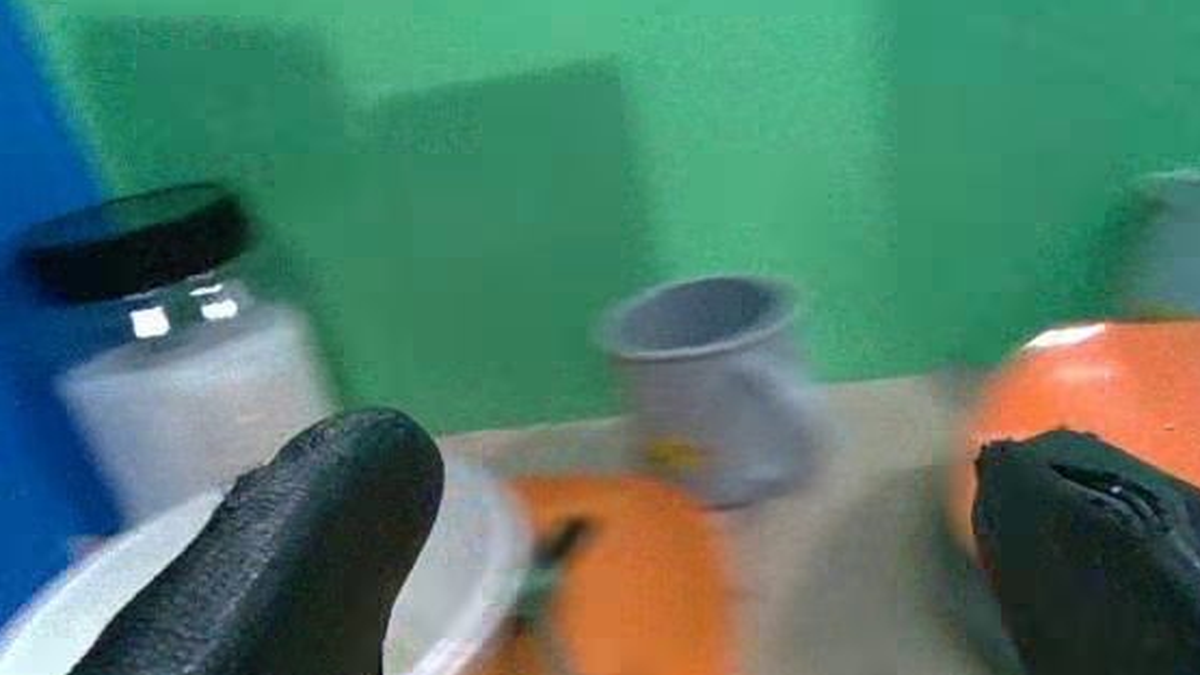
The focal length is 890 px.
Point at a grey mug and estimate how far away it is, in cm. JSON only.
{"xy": [703, 351], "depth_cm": 34.0}
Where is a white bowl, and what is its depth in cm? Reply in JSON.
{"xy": [431, 671], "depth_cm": 22.6}
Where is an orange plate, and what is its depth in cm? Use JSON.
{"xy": [1108, 375], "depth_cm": 33.1}
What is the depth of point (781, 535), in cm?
35.7
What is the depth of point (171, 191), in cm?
43.7
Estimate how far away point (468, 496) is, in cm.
30.1
